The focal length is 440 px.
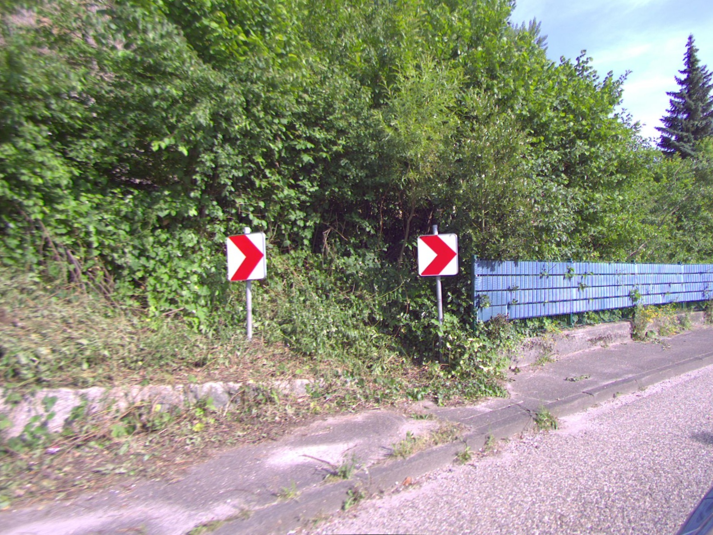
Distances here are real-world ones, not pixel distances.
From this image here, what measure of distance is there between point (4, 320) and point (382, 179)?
419 centimetres

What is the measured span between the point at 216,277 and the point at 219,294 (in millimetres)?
601

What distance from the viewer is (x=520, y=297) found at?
6099mm

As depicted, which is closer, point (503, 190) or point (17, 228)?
point (17, 228)

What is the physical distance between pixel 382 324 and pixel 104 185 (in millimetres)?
3905

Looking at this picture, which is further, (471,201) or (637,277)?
(637,277)

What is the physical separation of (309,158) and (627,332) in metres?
6.12

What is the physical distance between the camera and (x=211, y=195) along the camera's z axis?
17.9 feet

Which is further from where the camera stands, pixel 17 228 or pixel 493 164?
pixel 493 164

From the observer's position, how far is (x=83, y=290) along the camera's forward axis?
445 cm

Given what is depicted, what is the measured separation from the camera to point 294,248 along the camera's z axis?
662cm

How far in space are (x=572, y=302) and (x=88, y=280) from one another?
654 cm

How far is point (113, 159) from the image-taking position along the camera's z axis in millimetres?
5001

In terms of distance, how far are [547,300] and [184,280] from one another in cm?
504

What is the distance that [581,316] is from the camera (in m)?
7.23

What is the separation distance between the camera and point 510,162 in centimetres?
590

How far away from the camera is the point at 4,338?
3.35 metres

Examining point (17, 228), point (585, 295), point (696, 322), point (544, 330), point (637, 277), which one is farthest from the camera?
point (696, 322)

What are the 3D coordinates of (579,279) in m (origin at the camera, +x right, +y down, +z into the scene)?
(3.62, 0.19, 7.00)

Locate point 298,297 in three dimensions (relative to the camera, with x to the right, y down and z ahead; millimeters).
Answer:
(-765, 383, 5915)

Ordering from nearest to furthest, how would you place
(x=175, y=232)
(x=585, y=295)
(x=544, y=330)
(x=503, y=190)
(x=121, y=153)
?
(x=121, y=153)
(x=175, y=232)
(x=503, y=190)
(x=544, y=330)
(x=585, y=295)

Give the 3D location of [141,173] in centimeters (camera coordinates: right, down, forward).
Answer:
(-262, -111, 551)

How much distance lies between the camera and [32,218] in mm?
4120
